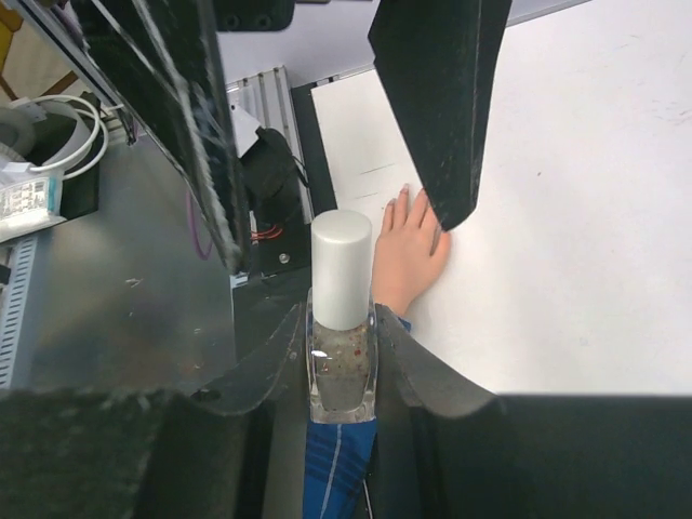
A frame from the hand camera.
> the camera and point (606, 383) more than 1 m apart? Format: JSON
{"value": false}
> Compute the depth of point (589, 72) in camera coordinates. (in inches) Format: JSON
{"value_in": 24.1}
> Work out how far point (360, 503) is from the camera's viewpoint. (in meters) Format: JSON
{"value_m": 0.429}
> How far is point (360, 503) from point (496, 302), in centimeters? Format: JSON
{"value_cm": 26.5}
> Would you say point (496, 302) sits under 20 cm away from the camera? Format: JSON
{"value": false}
